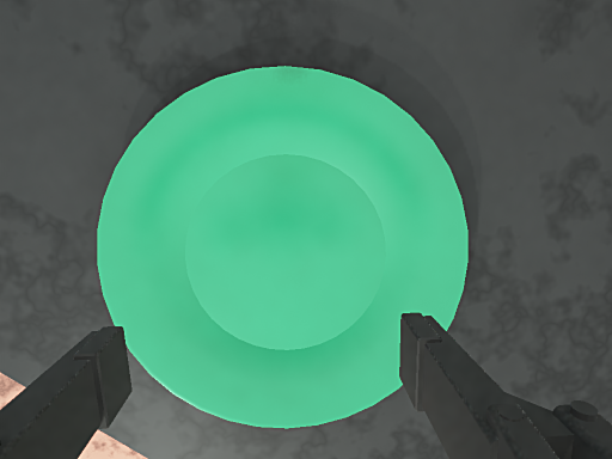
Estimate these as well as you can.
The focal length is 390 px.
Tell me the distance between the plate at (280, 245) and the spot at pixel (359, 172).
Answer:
6.5 centimetres or so.
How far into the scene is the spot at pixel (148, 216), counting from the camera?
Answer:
That's 22.4 centimetres.
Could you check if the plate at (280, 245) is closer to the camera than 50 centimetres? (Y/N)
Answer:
Y
